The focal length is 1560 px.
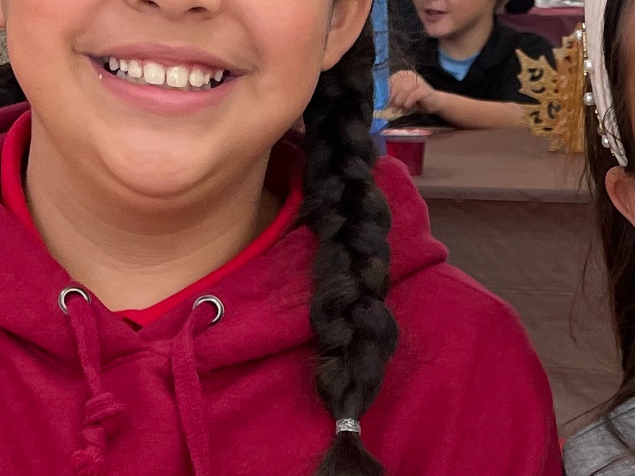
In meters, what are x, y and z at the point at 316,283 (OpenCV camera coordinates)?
(0.00, 0.03, 1.00)

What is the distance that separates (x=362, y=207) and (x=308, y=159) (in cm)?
7

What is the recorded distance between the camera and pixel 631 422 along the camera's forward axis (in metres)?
1.09

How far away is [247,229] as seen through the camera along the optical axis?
3.62 feet

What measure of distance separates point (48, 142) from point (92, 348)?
165mm

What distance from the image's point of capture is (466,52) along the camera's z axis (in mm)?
2861

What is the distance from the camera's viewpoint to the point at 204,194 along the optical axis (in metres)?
1.03

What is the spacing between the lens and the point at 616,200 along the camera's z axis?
3.60ft

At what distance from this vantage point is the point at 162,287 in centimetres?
107

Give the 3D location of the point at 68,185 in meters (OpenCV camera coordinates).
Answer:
(-0.16, -0.04, 1.07)

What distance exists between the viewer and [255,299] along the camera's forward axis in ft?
3.35

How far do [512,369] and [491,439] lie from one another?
0.05 metres

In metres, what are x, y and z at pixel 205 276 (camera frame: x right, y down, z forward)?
(-0.07, 0.03, 1.08)

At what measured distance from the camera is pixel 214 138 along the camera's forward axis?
38.1 inches

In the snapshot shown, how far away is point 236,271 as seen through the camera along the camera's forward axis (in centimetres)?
104

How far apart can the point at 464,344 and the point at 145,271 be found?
223mm

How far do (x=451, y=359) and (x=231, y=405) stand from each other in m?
0.14

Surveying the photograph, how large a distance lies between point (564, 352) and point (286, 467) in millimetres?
1205
